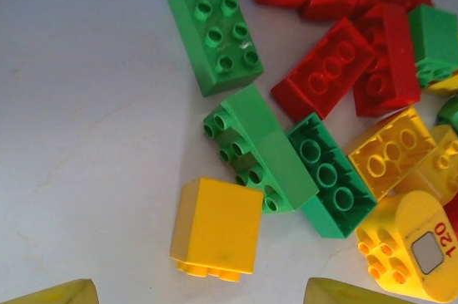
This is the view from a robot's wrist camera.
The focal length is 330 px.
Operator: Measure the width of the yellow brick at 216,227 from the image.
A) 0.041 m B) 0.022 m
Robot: A
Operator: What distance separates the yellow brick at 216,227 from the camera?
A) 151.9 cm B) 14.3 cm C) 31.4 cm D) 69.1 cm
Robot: B
